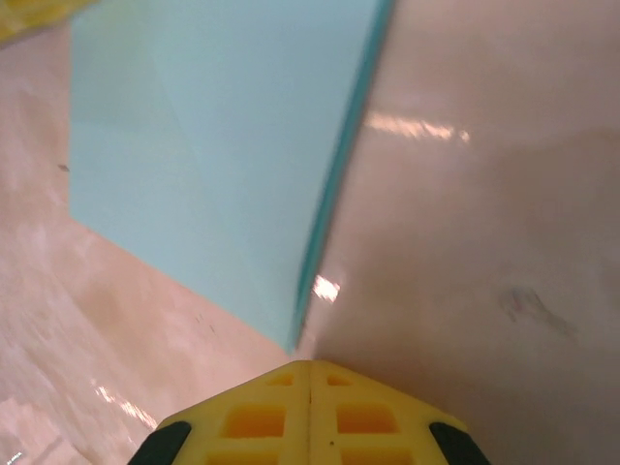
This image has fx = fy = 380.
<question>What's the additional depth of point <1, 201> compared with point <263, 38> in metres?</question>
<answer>0.072 m, approximately.</answer>
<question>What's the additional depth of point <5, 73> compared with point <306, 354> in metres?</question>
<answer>0.038 m, approximately.</answer>
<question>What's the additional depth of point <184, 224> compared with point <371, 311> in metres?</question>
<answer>0.022 m, approximately.</answer>
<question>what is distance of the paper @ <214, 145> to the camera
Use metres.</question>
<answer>It's 0.094 m away.</answer>
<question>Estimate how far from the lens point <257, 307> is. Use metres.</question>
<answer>About 0.099 m.</answer>
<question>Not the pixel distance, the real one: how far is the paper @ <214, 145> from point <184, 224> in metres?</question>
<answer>Roughly 0.024 m.</answer>
